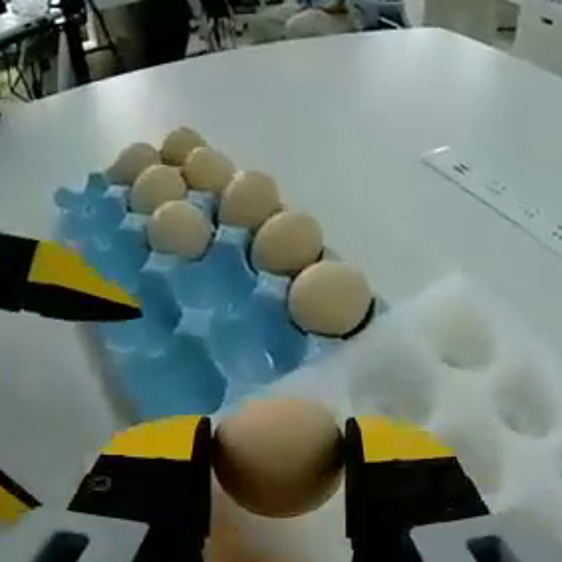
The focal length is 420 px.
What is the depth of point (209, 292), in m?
0.237
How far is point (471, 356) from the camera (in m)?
0.197
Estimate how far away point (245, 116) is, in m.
0.485
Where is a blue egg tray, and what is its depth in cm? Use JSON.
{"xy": [215, 336], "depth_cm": 20.8}
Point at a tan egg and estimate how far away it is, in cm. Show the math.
Pixel: (179, 229)
Edge pixels: (150, 220), (212, 237)
Apparent size = sqrt((212 - 150)^2 + (237 - 220)^2) = 64 px
Physical size: about 3.9 cm
Distance = focal length * physical size / apparent size = 420 * 3.9 / 64 = 25.6 cm
